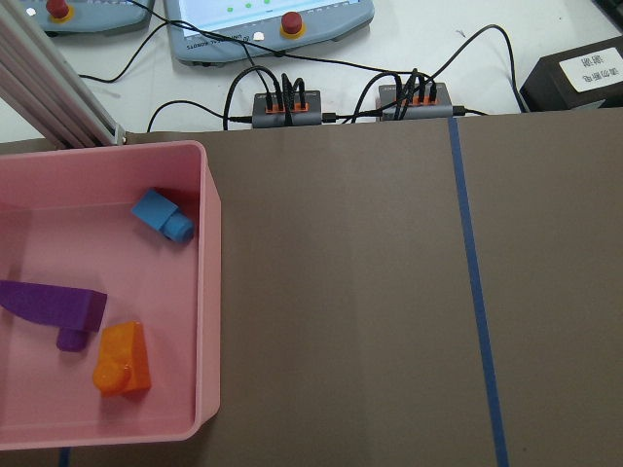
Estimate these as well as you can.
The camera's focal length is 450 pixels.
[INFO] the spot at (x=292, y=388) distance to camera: 17 inches
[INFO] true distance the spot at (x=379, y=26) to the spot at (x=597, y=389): 22 inches
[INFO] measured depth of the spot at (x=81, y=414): 16 inches
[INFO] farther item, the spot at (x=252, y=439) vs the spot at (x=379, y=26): The spot at (x=379, y=26)
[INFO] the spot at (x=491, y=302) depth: 17 inches
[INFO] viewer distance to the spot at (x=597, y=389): 16 inches
